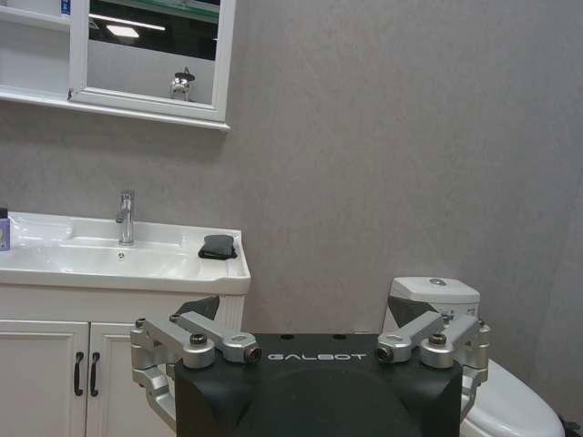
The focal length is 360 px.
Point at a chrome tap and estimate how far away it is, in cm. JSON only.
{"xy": [124, 218], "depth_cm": 117.2}
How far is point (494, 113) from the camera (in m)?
1.438
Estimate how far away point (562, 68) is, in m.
1.454
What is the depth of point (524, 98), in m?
1.448
